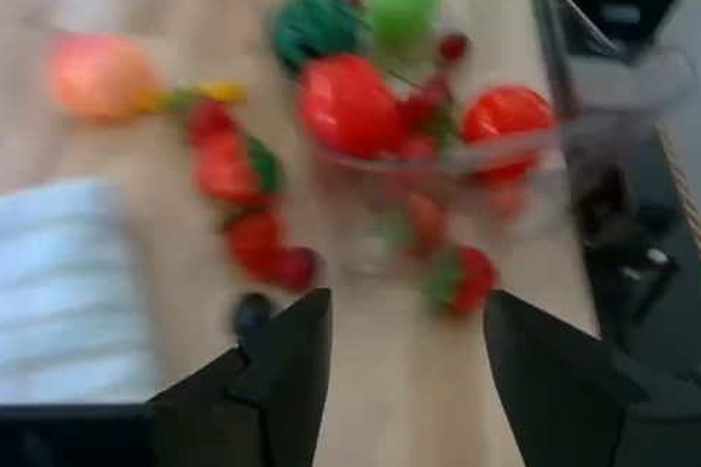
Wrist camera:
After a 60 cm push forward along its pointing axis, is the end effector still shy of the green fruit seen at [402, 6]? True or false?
false
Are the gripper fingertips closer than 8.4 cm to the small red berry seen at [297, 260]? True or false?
false
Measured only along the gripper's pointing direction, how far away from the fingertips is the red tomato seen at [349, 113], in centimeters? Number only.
15.7
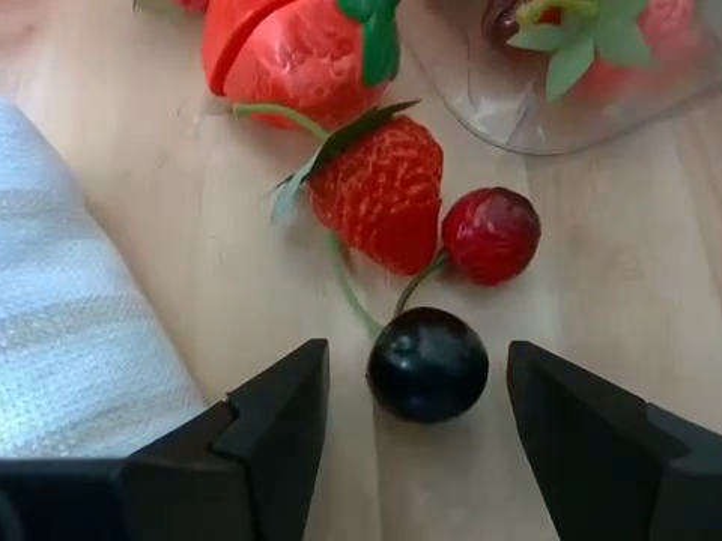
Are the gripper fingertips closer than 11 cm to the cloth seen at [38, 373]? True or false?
true
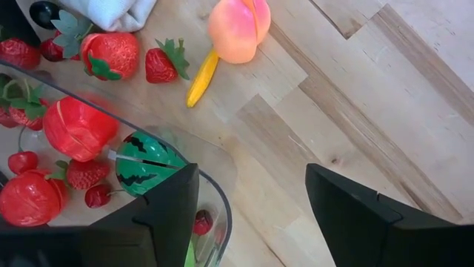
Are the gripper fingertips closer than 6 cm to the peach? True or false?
false
